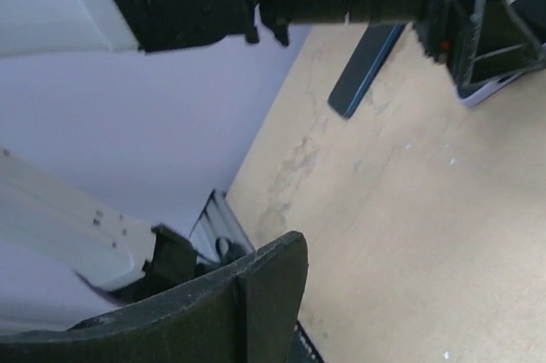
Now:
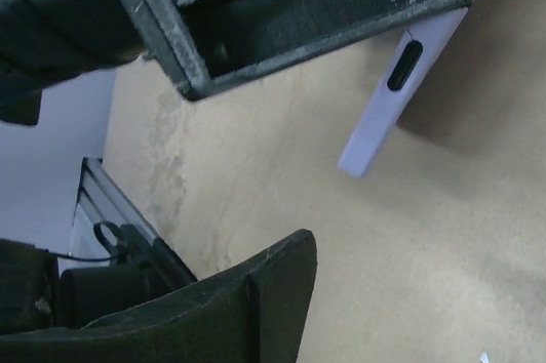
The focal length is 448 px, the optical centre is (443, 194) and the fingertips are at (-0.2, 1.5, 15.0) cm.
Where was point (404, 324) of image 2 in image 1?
[407, 331]
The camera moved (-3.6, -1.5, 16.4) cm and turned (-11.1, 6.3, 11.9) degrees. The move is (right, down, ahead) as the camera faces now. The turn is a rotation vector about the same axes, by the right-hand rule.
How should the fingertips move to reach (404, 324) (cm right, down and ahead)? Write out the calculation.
In image 1: (407, 331)
Lens distortion: small
With the camera's turn undone = (407, 331) rotated by (11.1, -6.3, -11.9) degrees = (379, 251)
Disparity in y = 251 - 324 = -73 px
Pixels from centre = 251 - 194 = 57 px
Depth = (focal length × move down - pixels from centre × move ahead) / disparity = (448 × (-1.5) - 57 × 16.4) / (-73) = (-672 - 934.8) / (-73) = -1606.8 / (-73) = 22.0 cm
Right of the camera = (x - centre x) × depth / focal length = (404 - 443) × 22.0 / 448 = -1.9 cm
Down from the camera = (y - centre y) × depth / focal length = (324 - 194) × 22.0 / 448 = 6.4 cm
From the fingertips = (right, down, depth) - fingertips = (-1.9, 6.4, 22.0) - (-0.2, 1.5, 15.0) = (-1.7, 4.9, 7.0) cm
Would the fingertips close on that exact spot? no
